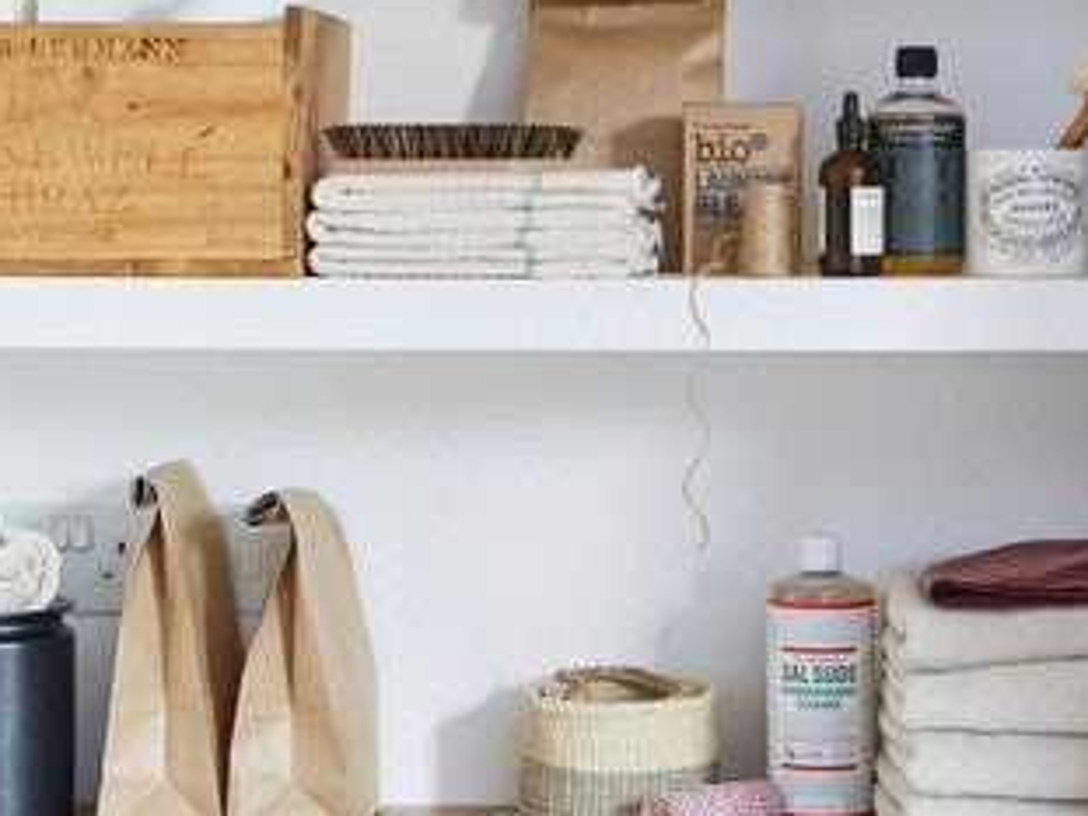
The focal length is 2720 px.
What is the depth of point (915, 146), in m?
2.258
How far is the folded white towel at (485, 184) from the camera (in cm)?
220.5
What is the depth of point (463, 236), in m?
2.201
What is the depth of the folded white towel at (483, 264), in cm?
219.9
